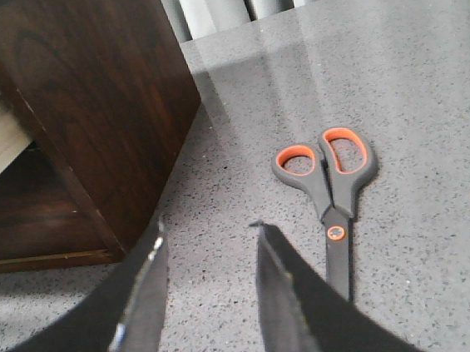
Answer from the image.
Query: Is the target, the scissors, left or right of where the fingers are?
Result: Right.
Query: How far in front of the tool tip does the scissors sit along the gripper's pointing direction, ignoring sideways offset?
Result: 16.7 cm.
